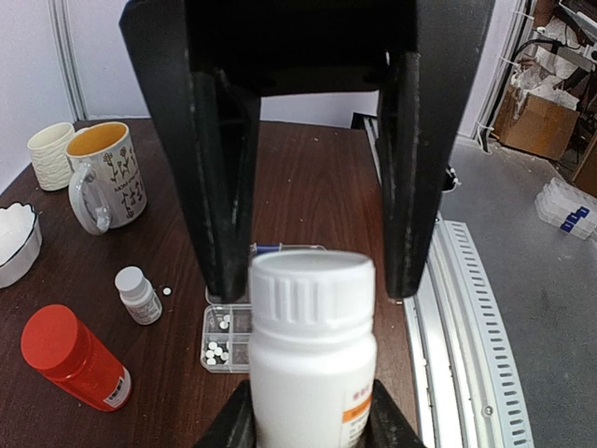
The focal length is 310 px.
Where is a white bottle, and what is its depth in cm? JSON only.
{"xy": [312, 343], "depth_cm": 6.1}
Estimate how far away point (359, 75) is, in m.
0.103
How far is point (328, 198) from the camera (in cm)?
45.3
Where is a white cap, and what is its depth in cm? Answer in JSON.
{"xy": [308, 293], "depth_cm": 6.0}
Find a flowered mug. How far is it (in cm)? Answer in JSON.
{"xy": [106, 190], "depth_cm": 32.5}
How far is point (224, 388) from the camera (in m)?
0.251
